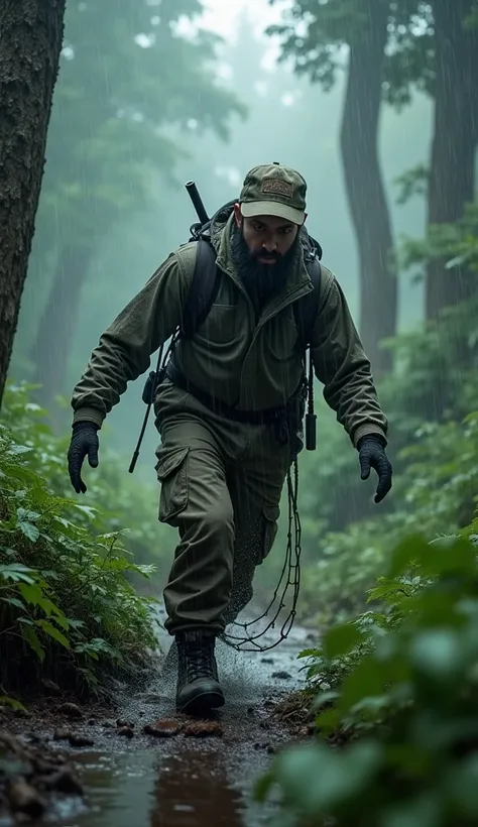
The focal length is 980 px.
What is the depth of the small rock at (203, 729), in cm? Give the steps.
Edges: (183, 731), (223, 731)
Real size ≈ 15.1 cm
Size in the image = 223 − 183 = 40 px
Distance from the camera = focal length × real size / size in the image = 980 × 15.1 / 40 = 369.9 cm
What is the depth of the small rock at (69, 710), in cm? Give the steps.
Edges: (59, 705), (82, 717)
Real size ≈ 9.7 cm
Size in the image = √((82 − 59)² + (717 − 705)²) = 26 px
Distance from the camera = focal length × real size / size in the image = 980 × 9.7 / 26 = 365.6 cm
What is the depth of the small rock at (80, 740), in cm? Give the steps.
Edges: (67, 738), (94, 744)
Real size ≈ 9.2 cm
Size in the image = √((94 − 67)² + (744 − 738)²) = 28 px
Distance from the camera = focal length × real size / size in the image = 980 × 9.2 / 28 = 322.0 cm
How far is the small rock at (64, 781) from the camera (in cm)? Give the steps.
Edges: (44, 781), (82, 789)
Real size ≈ 9.8 cm
Size in the image = √((82 − 44)² + (789 − 781)²) = 39 px
Distance from the camera = focal length × real size / size in the image = 980 × 9.8 / 39 = 246.3 cm
